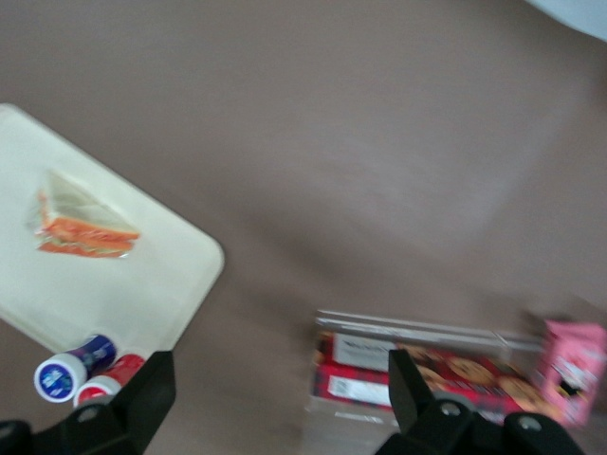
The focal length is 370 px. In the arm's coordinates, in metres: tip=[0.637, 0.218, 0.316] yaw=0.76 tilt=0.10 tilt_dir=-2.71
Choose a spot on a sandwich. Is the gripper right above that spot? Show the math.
Sandwich: pixel (83, 228)
Where the gripper would land: (326, 244)
Error right in the image ≈ -0.280 m
Error up in the image ≈ 0.033 m
Image right, in the arm's axes = (cos(yaw), sin(yaw)) = (cos(0.76), sin(0.76)) = (0.725, 0.689)
Image up, in the arm's axes = (-sin(yaw), cos(yaw)) = (-0.689, 0.725)
Move = error right × image right + error up × image up = -0.280 × (0.725, 0.689) + 0.033 × (-0.689, 0.725) = (-0.226, -0.169) m
New position = tip + move = (0.637, 0.218) + (-0.226, -0.169) = (0.411, 0.049) m
Length of the move = √((-0.226)² + (-0.169)²) = 0.282 m
Lined up (within 0.02 m)? 0.282 ≥ 0.02, so no
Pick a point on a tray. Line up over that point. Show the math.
Tray: pixel (143, 285)
Where the gripper would land: (326, 244)
Error right in the image ≈ -0.252 m
Error up in the image ≈ -0.053 m
Image right, in the arm's axes = (cos(yaw), sin(yaw)) = (cos(0.76), sin(0.76)) = (0.725, 0.689)
Image up, in the arm's axes = (-sin(yaw), cos(yaw)) = (-0.689, 0.725)
Move = error right × image right + error up × image up = -0.252 × (0.725, 0.689) + (-0.053) × (-0.689, 0.725) = (-0.146, -0.212) m
New position = tip + move = (0.637, 0.218) + (-0.146, -0.212) = (0.491, 0.006) m
Length of the move = √((-0.146)² + (-0.212)²) = 0.257 m
Lined up already (within 0.02 m)? 0.257 ≥ 0.02, so no
